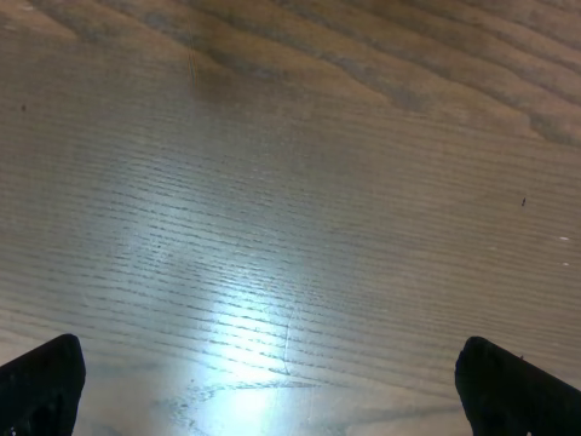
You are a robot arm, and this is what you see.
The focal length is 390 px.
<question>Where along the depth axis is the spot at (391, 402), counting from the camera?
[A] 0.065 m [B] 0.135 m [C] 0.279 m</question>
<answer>C</answer>
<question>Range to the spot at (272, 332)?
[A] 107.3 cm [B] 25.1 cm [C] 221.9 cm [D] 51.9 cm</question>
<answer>B</answer>
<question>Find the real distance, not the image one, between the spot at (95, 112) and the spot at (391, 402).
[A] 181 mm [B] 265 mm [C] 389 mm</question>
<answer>B</answer>
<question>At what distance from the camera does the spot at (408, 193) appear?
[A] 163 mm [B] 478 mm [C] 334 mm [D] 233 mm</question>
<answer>D</answer>
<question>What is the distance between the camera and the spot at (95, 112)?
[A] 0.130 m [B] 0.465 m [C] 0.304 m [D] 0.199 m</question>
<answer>D</answer>
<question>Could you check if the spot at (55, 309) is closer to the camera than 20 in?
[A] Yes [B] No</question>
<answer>A</answer>
